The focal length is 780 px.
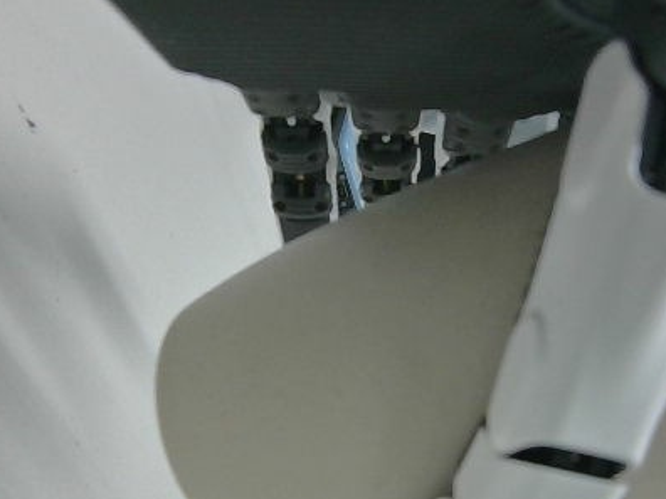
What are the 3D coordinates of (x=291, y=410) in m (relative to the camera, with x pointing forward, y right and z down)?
(0.122, -0.007, 0.026)

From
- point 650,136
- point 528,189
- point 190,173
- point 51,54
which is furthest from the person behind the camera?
point 190,173

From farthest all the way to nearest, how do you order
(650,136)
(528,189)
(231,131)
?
1. (231,131)
2. (528,189)
3. (650,136)

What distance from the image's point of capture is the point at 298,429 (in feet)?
0.399

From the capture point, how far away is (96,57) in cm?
34.5

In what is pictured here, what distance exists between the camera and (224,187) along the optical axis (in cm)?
44.8

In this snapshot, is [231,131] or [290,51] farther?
[231,131]

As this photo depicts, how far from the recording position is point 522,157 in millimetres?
119

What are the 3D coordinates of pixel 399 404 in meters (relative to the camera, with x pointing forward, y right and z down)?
(0.114, 0.010, 0.023)

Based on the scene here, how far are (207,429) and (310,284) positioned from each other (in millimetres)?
31

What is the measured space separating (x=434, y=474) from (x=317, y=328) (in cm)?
2.9

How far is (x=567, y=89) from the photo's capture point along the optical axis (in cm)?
9.5

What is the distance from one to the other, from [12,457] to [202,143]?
0.771ft

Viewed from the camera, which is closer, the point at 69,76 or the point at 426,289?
the point at 426,289

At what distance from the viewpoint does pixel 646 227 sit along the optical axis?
0.246 feet

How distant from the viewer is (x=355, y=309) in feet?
0.389

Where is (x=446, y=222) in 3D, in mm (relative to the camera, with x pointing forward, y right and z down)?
(117, 17, -4)

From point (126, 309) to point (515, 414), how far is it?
0.815ft

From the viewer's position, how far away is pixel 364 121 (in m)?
0.152

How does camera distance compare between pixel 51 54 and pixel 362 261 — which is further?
pixel 51 54

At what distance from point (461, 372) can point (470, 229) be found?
21mm

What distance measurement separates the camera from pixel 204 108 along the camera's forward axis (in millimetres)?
446
